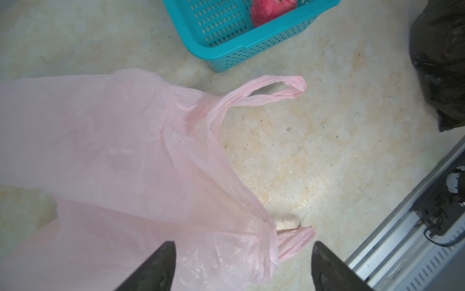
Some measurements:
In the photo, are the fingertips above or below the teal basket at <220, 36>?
below
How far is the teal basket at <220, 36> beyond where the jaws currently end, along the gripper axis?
approximately 10.9 in
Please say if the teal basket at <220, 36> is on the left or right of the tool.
left
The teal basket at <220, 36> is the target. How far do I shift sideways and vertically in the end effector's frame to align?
left by 1.1 in, up by 5.0 in
